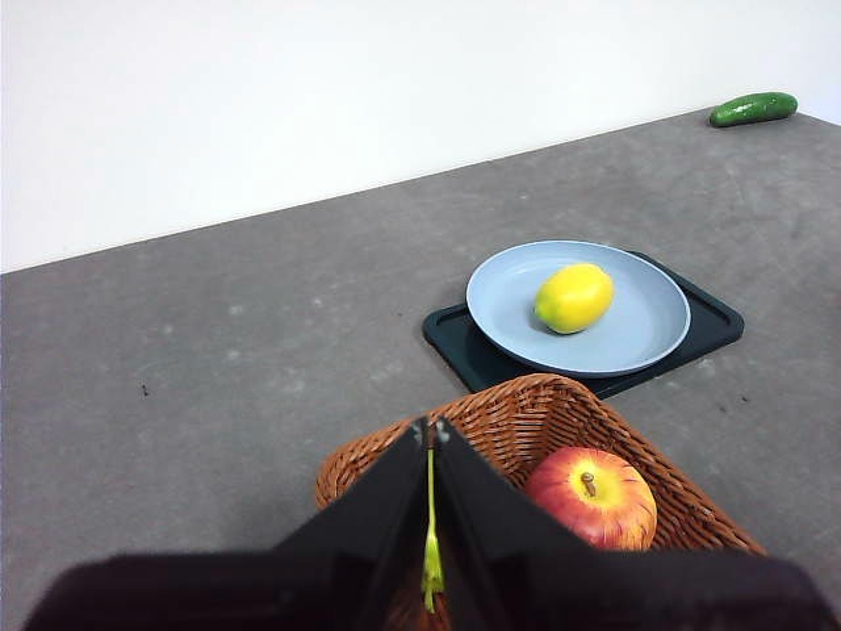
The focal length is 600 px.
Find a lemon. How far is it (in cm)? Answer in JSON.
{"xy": [576, 295], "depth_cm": 51.1}
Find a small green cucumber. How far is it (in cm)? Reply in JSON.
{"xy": [766, 105], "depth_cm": 94.5}
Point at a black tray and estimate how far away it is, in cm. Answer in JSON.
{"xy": [480, 364], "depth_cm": 52.3}
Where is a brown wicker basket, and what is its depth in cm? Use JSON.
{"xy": [527, 417], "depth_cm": 42.2}
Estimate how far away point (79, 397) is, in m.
0.51
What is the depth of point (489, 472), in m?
0.10
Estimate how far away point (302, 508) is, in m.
0.41
